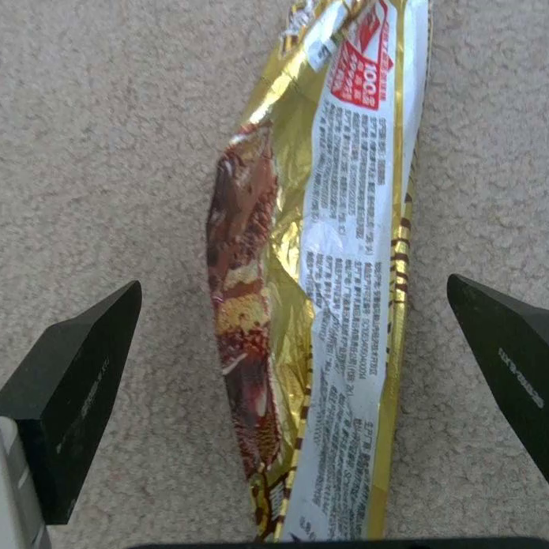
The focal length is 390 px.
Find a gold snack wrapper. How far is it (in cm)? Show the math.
Pixel: (323, 261)
Edge pixels: (206, 259), (408, 276)
Size in the image = √((408 − 206)² + (276 − 259)²) = 203 px
Real size ≈ 6.8 cm
Depth = focal length × real size ÷ size in the image = 390 × 6.8 ÷ 203 = 13.1 cm
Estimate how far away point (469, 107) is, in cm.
15.9
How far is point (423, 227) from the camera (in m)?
0.15
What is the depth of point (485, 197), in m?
0.15
